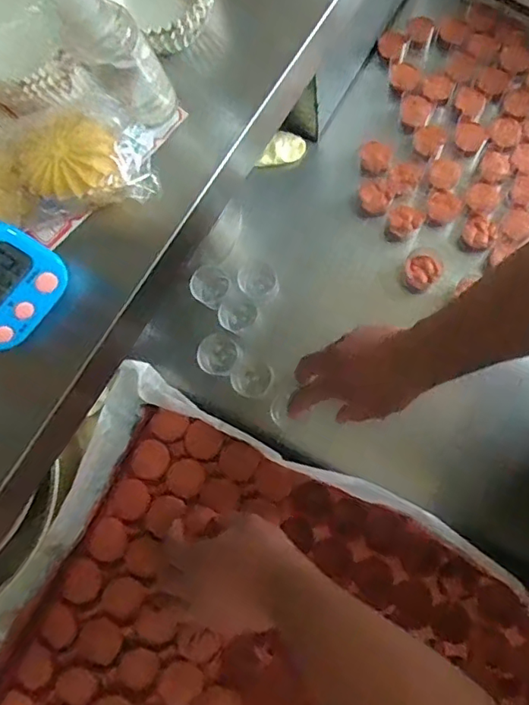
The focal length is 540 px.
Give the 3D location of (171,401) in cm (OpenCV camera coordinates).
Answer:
(-9.6, 4.6, 60.5)

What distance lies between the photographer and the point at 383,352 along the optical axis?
0.507 metres

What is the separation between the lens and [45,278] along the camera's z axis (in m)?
0.332

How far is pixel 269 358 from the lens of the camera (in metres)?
0.667

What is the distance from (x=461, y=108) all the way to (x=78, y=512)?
0.650 metres

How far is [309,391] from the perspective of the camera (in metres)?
0.549

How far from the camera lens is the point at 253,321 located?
663 mm

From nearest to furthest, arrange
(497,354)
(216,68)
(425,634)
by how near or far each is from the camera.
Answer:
(216,68) → (497,354) → (425,634)

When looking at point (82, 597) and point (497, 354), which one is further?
point (82, 597)

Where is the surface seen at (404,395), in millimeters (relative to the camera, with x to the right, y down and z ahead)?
(135, 37, 512)

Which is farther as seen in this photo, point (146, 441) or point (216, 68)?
point (146, 441)

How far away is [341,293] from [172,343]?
0.222 m

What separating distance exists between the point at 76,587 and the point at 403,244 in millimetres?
520

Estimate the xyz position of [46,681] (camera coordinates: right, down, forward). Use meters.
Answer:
(-0.210, 0.316, 0.619)

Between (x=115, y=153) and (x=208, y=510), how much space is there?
41.0cm

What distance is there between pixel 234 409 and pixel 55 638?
0.283 m

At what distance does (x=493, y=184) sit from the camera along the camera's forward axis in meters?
0.617

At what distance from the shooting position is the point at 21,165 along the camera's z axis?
13.07 inches

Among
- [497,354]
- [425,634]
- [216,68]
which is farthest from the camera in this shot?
[425,634]

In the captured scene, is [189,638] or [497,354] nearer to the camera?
[497,354]

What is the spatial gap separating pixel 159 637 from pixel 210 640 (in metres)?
0.053

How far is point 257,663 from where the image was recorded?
60.3 cm

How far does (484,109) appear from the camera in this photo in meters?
0.628
